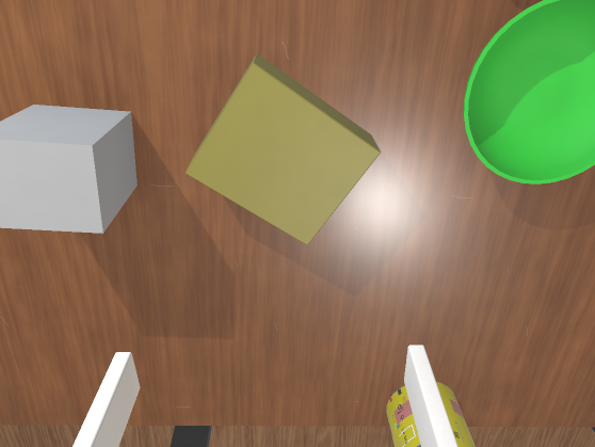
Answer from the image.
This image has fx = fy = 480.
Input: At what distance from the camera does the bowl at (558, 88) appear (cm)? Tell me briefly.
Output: Maybe 35.7 cm.
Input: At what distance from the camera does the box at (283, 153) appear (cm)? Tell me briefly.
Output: Maybe 33.3 cm.
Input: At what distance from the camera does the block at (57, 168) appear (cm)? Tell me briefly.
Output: Maybe 29.5 cm.
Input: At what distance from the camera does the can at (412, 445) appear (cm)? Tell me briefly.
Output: Maybe 43.3 cm.
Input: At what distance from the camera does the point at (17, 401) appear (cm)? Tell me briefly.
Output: Maybe 49.0 cm.
